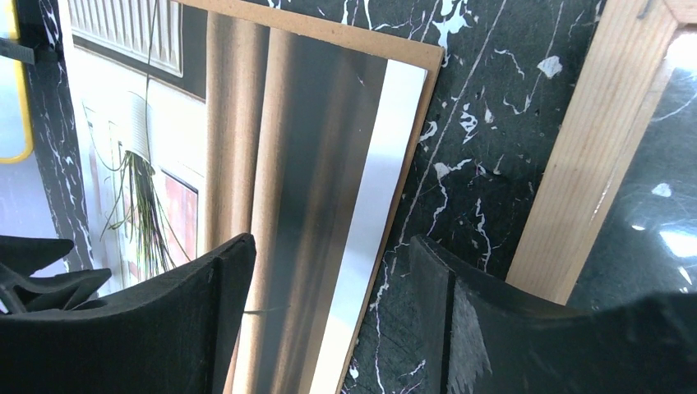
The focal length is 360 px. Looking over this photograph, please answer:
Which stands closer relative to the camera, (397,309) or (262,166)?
(397,309)

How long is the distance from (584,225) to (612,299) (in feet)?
0.109

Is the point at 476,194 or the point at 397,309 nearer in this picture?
the point at 476,194

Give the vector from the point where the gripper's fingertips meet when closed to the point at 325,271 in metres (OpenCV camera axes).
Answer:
(-0.004, 0.019, 0.033)

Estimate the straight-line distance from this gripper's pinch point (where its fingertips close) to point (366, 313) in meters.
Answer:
0.052

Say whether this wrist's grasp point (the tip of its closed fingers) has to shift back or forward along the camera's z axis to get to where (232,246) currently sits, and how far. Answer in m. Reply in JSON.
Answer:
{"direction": "back", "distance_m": 0.023}

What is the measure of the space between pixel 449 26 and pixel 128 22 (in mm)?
209

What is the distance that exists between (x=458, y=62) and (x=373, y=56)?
3.2 centimetres

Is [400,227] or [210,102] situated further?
[210,102]

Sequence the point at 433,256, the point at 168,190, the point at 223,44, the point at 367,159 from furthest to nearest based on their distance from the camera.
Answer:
the point at 168,190 > the point at 223,44 > the point at 367,159 > the point at 433,256

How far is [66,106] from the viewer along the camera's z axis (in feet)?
1.040

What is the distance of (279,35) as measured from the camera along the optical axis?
16.0cm

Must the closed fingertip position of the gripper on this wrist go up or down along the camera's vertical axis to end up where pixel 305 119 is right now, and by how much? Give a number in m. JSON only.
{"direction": "up", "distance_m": 0.055}

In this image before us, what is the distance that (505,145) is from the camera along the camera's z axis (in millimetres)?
123

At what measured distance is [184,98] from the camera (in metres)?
0.211

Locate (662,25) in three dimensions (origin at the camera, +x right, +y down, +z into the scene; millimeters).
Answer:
(71, -40, 80)

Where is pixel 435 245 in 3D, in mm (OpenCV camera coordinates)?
(31, 16, 128)

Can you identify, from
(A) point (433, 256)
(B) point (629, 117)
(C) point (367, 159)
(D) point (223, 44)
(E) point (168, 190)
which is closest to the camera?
(B) point (629, 117)

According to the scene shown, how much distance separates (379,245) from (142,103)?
0.193m

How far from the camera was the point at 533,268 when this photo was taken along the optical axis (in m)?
0.120

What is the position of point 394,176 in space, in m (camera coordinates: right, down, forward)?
(0.019, -0.010, 0.145)

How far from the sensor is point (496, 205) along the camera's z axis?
0.130 m

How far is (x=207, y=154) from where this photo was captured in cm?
21.3

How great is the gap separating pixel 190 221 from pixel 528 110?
8.50 inches

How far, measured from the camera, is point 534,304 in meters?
0.074

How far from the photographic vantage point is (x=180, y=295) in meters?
0.084
